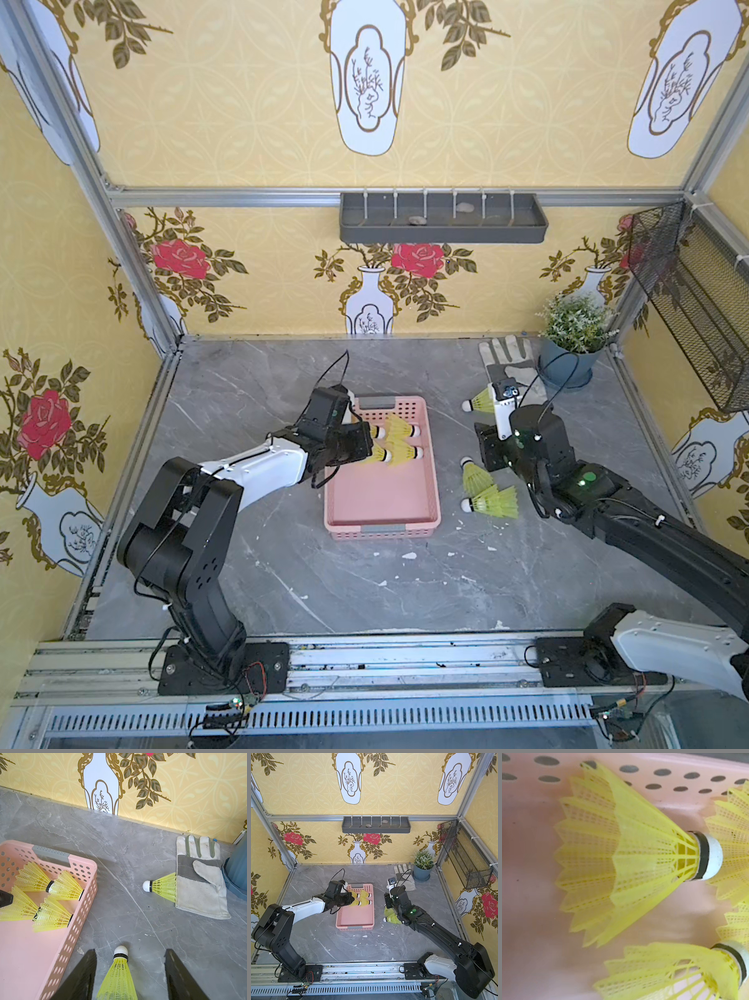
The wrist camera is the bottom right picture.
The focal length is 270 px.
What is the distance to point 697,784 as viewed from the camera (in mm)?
135

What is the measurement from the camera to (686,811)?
161mm

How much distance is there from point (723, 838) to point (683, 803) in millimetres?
31

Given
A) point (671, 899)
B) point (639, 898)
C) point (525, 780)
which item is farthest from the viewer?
point (671, 899)

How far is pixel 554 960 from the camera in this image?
146 millimetres

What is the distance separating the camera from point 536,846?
14.8 centimetres

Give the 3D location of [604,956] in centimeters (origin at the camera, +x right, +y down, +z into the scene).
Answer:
(-0.8, 3.7, 14.9)

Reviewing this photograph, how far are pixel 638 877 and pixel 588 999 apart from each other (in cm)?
7.2

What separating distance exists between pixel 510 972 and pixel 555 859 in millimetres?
49

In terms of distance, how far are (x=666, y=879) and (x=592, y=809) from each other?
43mm

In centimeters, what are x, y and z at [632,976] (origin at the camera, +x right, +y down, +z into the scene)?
(0.5, 4.6, 14.3)

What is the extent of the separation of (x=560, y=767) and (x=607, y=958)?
85 mm

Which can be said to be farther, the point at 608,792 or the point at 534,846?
the point at 534,846

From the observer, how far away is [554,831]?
14.9 centimetres

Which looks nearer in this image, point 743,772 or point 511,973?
point 743,772

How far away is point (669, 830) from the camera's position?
11.8cm

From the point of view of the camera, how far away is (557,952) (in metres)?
0.146

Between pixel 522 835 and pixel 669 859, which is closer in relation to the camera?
pixel 669 859

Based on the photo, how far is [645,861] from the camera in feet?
0.350

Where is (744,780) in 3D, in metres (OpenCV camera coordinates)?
(0.060, -0.048, 0.128)

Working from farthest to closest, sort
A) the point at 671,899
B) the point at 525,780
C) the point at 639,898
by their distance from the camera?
the point at 671,899 → the point at 525,780 → the point at 639,898

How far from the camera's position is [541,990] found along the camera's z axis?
14.5 cm
